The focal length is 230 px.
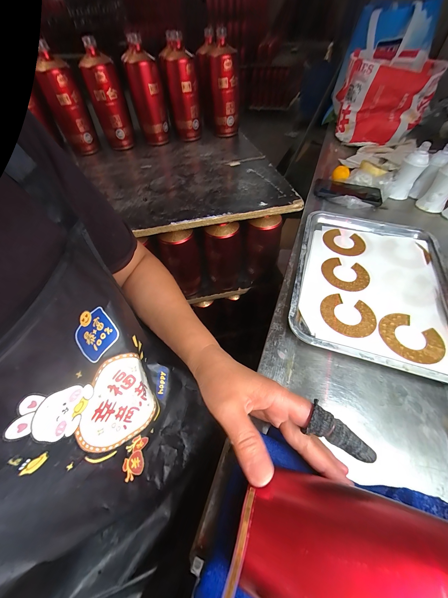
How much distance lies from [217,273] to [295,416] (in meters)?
0.398

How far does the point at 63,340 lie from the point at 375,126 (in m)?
1.108

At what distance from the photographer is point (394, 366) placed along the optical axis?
302 mm

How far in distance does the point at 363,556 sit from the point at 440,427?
8.85 inches

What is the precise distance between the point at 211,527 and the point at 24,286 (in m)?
0.253

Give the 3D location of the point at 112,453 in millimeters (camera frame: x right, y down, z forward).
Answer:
(-103, 142, 210)

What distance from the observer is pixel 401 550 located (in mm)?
139

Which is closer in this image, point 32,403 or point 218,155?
point 32,403

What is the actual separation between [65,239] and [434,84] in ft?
3.576

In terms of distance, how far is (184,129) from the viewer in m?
0.660

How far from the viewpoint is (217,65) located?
23.59 inches

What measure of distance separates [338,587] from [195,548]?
0.402 ft

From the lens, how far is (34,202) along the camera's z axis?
6.52 inches

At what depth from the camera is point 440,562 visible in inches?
5.20

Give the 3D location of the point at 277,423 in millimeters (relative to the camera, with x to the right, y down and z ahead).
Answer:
(49, 115, 210)

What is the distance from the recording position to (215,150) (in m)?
0.637

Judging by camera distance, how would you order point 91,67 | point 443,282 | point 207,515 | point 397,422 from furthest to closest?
1. point 91,67
2. point 443,282
3. point 397,422
4. point 207,515

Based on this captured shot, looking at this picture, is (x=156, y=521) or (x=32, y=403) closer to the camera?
(x=32, y=403)

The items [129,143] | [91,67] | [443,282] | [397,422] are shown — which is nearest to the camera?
[397,422]

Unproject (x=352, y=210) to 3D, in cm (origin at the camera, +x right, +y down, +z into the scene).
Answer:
(32.0, -22.0, 56.5)

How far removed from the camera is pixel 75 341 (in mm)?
171

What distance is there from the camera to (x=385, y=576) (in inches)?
5.28

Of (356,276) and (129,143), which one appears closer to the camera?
(356,276)
